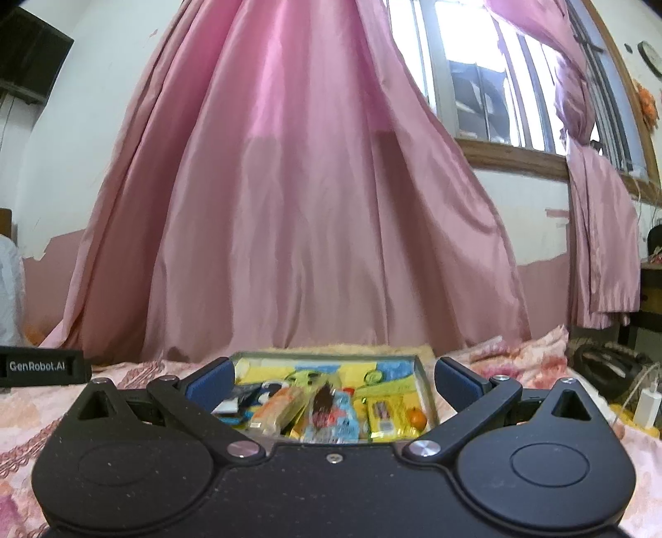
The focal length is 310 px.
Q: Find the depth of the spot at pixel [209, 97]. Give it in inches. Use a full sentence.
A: The distance from the camera to the spot at pixel [209, 97] is 22.1 inches.
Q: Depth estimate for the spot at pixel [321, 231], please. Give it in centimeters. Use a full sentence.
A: The z-distance from the camera to the spot at pixel [321, 231] is 66.4 centimeters.
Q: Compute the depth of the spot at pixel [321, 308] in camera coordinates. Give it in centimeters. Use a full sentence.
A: Along the camera's viewing axis, the spot at pixel [321, 308] is 70.5 centimeters out.
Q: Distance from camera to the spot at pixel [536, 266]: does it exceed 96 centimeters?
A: No
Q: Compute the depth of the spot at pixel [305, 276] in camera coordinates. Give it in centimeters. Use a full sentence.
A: The spot at pixel [305, 276] is at a depth of 69.3 centimeters.
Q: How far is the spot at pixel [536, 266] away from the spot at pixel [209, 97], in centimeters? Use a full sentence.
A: The spot at pixel [209, 97] lies at a distance from the spot at pixel [536, 266] of about 89.4 centimeters.
